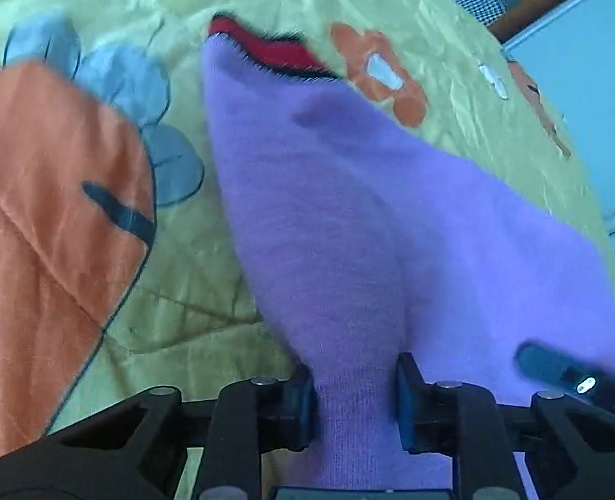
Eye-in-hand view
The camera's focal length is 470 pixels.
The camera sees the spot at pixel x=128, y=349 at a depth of 129mm.
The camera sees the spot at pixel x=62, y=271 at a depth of 127mm.
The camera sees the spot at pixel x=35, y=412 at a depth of 105mm.
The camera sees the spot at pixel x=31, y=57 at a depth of 141mm.
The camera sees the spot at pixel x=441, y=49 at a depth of 424mm.
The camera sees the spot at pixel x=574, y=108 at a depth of 1030mm.
